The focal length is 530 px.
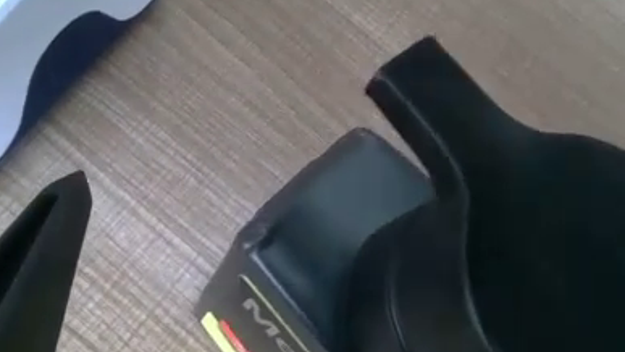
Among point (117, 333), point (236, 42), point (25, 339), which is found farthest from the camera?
point (236, 42)

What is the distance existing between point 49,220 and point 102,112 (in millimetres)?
98

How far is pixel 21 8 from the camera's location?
0.13 metres

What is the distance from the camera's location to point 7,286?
0.08m

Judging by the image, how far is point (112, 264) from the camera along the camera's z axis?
0.17 m

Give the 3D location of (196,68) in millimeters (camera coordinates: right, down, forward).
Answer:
(-45, -41, 202)

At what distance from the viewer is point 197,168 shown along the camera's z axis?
0.19 meters

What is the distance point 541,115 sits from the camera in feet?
0.80

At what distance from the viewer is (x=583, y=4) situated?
0.28m

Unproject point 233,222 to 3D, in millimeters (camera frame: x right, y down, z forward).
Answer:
(-28, 16, 184)

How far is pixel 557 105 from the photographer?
250mm

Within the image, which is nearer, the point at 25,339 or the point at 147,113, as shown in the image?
the point at 25,339

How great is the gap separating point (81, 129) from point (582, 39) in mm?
231

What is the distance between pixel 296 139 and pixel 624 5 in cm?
19.4

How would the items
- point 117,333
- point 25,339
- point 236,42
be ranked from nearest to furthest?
point 25,339 → point 117,333 → point 236,42

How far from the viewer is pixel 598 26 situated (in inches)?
10.84

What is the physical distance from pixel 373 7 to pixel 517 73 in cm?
7.1

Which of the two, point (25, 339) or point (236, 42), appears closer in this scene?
point (25, 339)

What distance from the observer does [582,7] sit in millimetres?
277

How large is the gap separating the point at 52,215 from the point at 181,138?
0.10 metres

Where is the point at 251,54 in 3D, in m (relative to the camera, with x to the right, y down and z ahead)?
(-0.025, -0.048, 0.211)

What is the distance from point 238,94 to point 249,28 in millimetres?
31

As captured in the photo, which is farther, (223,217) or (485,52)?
(485,52)
